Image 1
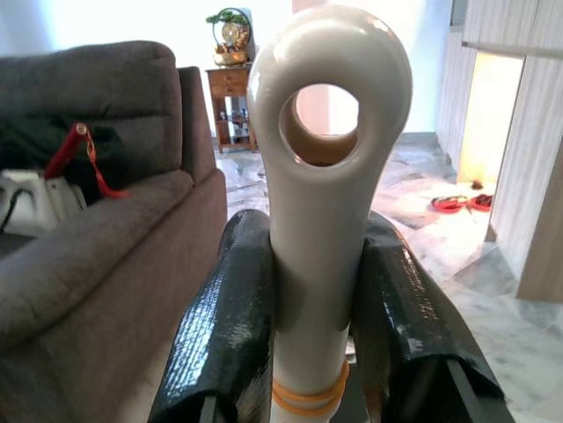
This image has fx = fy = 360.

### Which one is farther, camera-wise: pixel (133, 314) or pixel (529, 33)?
pixel (529, 33)

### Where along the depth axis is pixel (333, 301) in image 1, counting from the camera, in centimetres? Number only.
8.1

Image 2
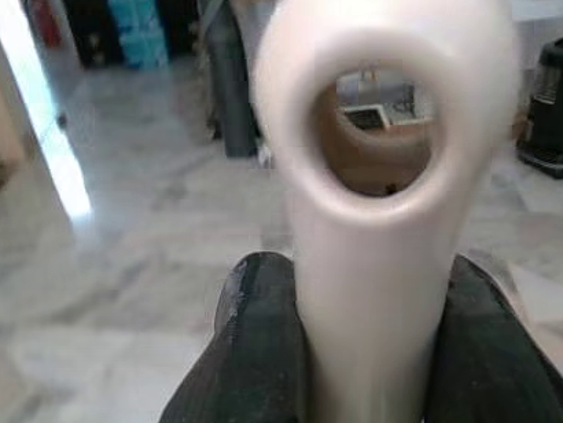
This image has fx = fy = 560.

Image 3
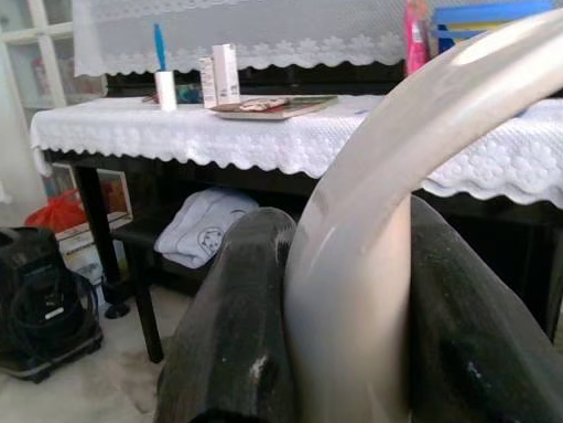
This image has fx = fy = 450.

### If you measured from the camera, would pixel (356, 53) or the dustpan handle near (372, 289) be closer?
dustpan handle near (372, 289)

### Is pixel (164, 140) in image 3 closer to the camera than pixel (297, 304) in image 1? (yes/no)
No

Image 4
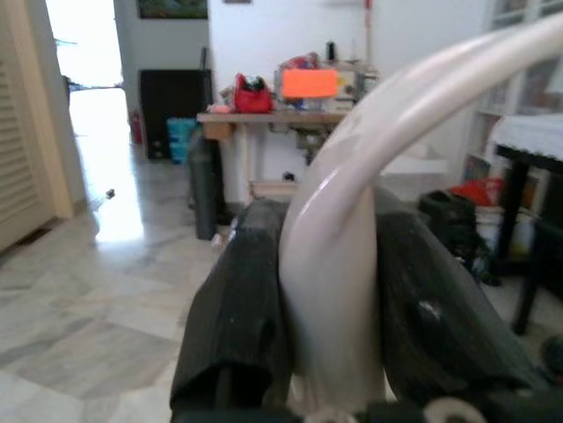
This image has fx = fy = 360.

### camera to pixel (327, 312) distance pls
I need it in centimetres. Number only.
6.6

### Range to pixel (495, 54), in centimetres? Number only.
8.8

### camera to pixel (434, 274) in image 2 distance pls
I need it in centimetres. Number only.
6.8

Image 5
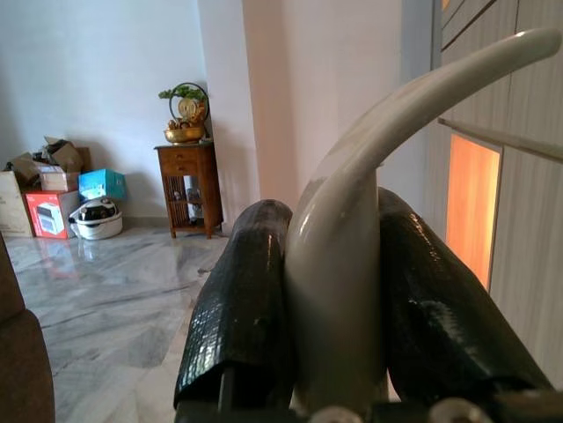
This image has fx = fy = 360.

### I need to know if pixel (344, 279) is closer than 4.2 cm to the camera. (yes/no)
No

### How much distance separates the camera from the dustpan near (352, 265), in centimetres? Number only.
6.3

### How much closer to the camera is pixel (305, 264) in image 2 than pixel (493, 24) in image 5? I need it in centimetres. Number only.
75.5

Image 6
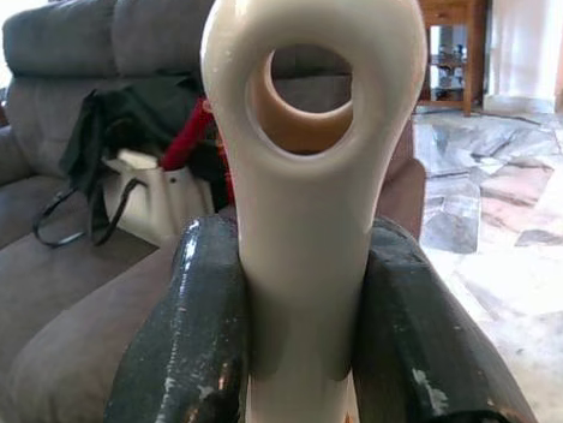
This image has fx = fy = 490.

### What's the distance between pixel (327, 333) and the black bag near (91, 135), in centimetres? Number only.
97.0

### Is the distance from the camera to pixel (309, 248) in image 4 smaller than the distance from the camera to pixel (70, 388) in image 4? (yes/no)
Yes

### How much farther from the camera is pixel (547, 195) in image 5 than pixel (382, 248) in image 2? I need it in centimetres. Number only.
52.4

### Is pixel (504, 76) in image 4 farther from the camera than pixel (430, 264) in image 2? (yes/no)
Yes

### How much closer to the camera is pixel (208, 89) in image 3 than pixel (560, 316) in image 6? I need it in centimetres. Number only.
16.6

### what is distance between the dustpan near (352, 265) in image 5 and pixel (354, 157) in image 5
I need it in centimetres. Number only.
1.9

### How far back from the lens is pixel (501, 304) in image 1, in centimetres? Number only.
121.8

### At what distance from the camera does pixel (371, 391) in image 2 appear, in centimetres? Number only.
7.5

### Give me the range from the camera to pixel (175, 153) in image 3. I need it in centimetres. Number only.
102.2

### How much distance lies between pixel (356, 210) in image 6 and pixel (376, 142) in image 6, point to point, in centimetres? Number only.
1.0

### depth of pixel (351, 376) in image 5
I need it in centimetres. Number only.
6.7

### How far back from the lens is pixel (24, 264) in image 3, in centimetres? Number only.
120.3

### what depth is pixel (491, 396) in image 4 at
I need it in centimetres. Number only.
7.5

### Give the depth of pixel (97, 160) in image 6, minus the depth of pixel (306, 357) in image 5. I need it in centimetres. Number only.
89.0

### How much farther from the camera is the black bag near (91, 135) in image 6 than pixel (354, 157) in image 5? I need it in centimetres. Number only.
89.2

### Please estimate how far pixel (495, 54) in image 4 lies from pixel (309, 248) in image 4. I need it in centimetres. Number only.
7.1

